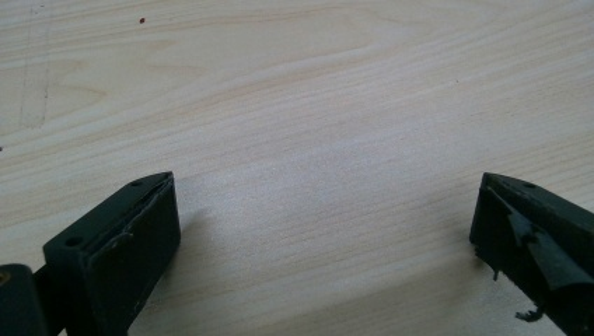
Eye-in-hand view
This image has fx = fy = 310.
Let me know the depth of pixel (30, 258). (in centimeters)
About 10.2 centimeters.
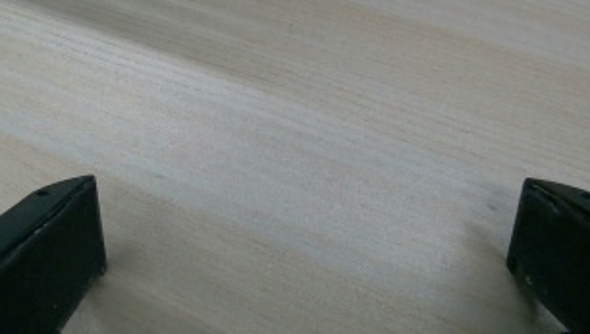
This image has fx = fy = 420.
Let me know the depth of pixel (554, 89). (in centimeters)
About 12.7 centimeters.
